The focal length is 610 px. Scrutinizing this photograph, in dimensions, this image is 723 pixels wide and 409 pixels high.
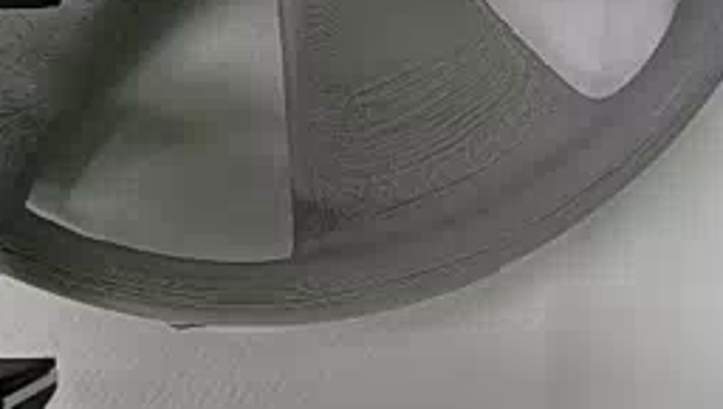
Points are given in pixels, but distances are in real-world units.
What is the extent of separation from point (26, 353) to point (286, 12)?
0.130 m

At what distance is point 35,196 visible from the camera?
174 millimetres

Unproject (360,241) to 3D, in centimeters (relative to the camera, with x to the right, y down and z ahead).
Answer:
(-0.1, 1.0, 16.6)

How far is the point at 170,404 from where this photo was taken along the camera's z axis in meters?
0.186

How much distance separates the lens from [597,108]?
177 mm

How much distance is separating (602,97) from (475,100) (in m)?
0.040

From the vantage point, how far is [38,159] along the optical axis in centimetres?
17.5

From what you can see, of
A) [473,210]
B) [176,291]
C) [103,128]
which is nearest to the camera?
[176,291]

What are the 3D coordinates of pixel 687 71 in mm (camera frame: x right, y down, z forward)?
(81, -33, 155)

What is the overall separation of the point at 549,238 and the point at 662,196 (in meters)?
0.077

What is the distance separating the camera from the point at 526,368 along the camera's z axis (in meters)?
0.197

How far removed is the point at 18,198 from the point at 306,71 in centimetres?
8.8

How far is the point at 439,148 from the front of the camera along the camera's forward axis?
0.175 m

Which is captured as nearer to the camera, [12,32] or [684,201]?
[12,32]

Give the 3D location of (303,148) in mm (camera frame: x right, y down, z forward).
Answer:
(-17, -16, 174)

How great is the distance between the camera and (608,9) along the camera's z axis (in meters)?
0.201

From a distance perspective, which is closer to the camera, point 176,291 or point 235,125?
point 176,291

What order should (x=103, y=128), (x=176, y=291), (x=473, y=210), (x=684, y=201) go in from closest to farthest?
1. (x=176, y=291)
2. (x=473, y=210)
3. (x=103, y=128)
4. (x=684, y=201)

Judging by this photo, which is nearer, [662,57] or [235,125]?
[662,57]

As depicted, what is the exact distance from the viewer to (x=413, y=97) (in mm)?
174

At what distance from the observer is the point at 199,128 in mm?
187

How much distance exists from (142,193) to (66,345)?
0.172 ft

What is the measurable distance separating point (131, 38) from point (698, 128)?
188mm
